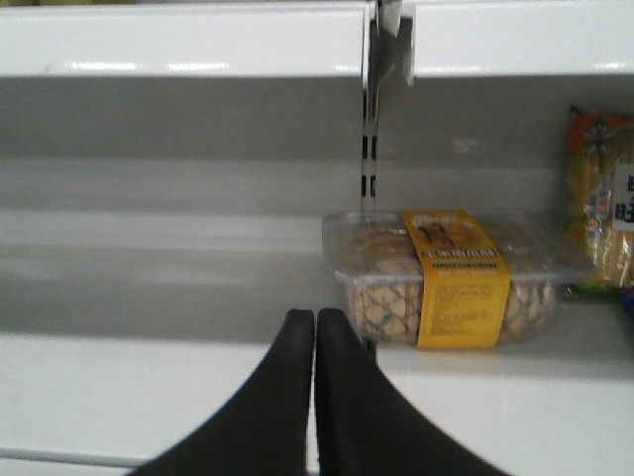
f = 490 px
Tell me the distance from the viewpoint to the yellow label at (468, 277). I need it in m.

Around 0.414 m

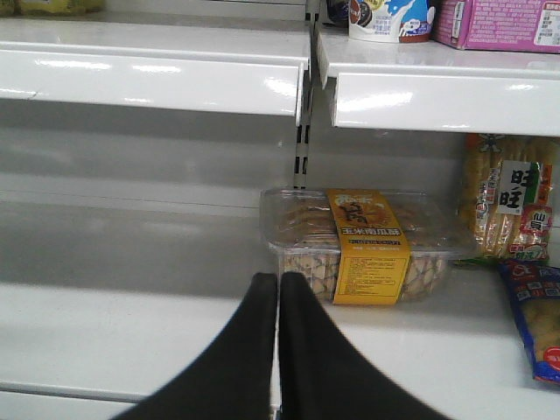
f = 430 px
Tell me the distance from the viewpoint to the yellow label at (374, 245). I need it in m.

Around 0.457 m

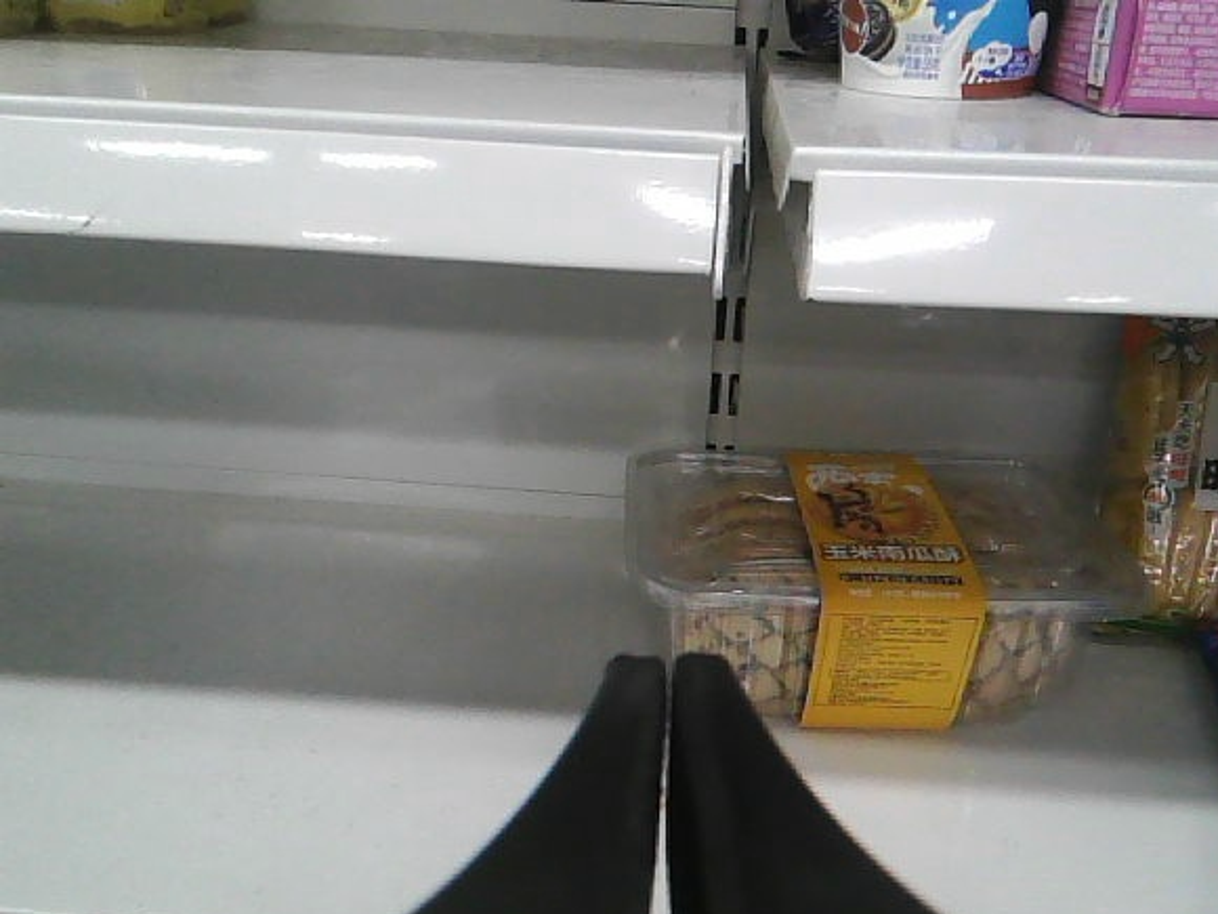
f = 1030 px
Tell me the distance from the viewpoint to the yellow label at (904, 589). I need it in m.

Around 0.454 m

